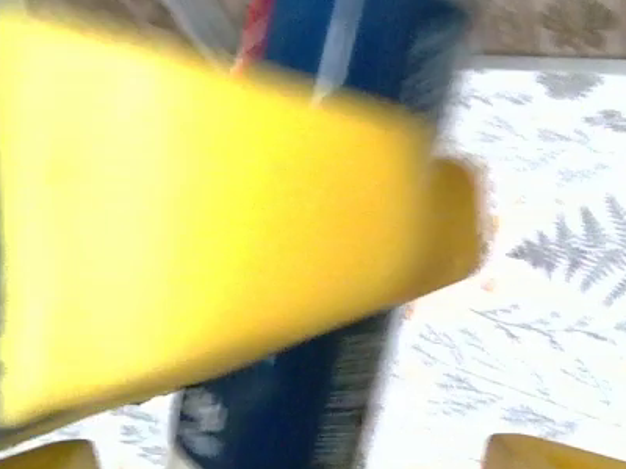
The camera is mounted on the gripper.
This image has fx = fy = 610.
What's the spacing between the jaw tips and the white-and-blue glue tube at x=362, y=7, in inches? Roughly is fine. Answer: 3 in from the fingertips.
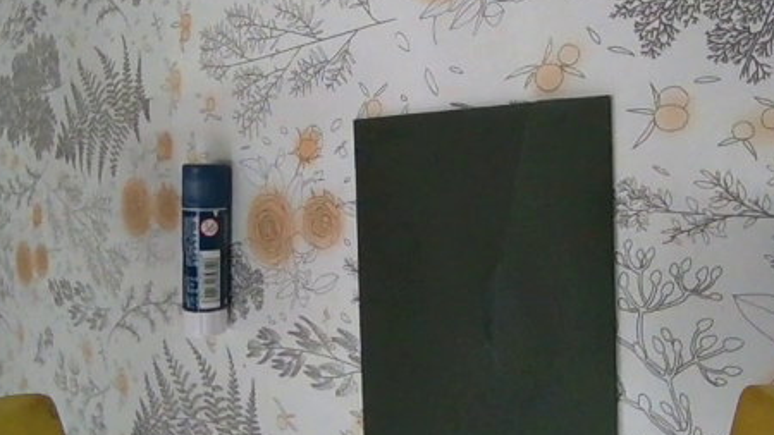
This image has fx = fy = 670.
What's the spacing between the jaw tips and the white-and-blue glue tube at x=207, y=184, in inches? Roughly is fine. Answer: 12 in from the fingertips.
